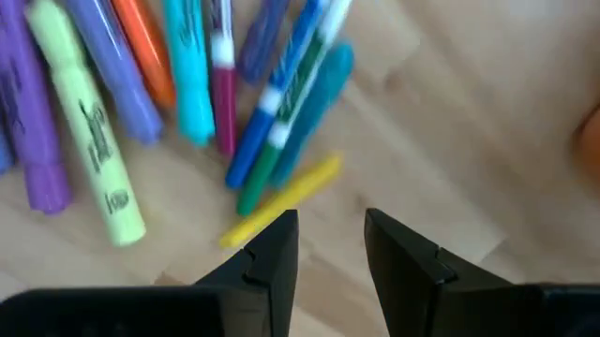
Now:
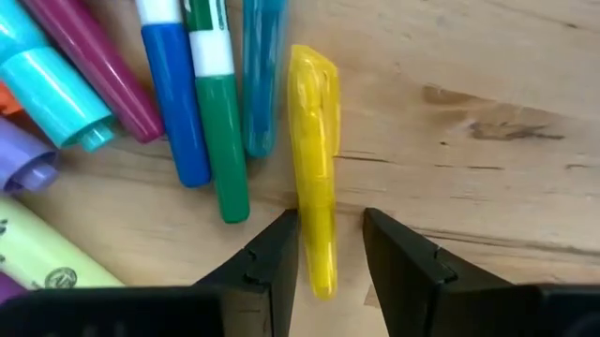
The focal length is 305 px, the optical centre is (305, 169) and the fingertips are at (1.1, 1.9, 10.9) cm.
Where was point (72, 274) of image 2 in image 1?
[126, 198]
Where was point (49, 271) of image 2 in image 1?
[115, 189]
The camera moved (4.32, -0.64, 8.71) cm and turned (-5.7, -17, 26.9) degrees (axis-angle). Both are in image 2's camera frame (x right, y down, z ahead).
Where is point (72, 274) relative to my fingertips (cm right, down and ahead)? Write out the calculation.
Same point in image 1: (126, 198)
Lens distortion: small
Without the rotation = (126, 198) rotated by (5.7, 17, -26.9) degrees = (252, 216)
Parallax in x = 252 - 72 = 180 px
Pixels from centre = 252 - 305 = -53 px
Depth = (focal length * move right - pixels from centre * move ahead) / parallax = (305 * 4.32 - (-53) * 8.71) / 180 = (1317.6 - (-461.63)) / 180 = 1779.23 / 180 = 9.9 cm
Right of the camera ≈ -7.7 cm
Down from the camera ≈ 3.5 cm
Offset = (right, down, depth) - fingertips = (-7.7, 3.5, 9.9) - (1.1, 1.9, 10.9) = (-8.8, 1.6, -1.0) cm
If I closed now, would that point be between the fingertips? no
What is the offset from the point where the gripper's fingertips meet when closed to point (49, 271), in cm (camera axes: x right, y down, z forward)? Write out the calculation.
Same point in image 1: (115, 189)
Lens distortion: small
Without the rotation = (115, 189) rotated by (5.7, 17, -26.9) degrees = (241, 213)
Parallax in x = 241 - 49 = 192 px
Pixels from centre = 241 - 305 = -64 px
Depth = (focal length * move right - pixels from centre * move ahead) / parallax = (305 * 4.32 - (-64) * 8.71) / 192 = (1317.6 - (-557.44)) / 192 = 1875.04 / 192 = 9.8 cm
Right of the camera ≈ -8.4 cm
Down from the camera ≈ 3.3 cm
Offset = (right, down, depth) - fingertips = (-8.4, 3.3, 9.8) - (1.1, 1.9, 10.9) = (-9.5, 1.4, -1.1) cm
If I closed now, would that point be between the fingertips? no
